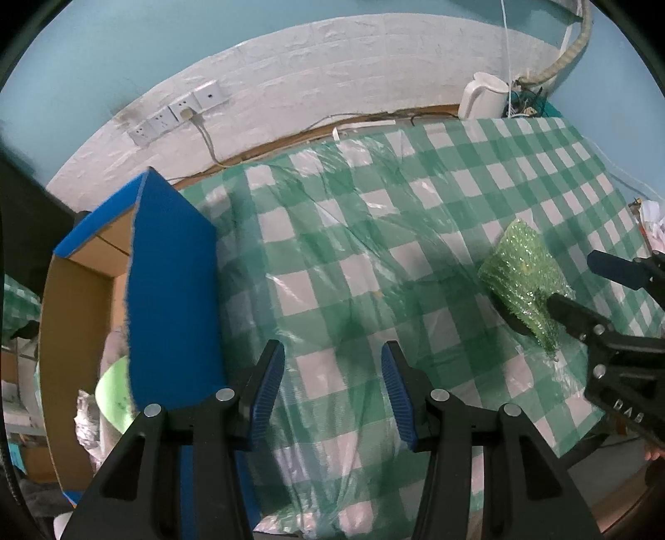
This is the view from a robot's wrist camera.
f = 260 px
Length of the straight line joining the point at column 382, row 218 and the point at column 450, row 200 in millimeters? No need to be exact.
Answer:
81 mm
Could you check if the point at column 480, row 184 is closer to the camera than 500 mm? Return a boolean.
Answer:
true
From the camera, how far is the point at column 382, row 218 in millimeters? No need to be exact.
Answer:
237 mm
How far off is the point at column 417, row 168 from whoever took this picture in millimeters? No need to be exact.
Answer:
250 mm
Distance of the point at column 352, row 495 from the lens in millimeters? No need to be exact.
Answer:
148 mm
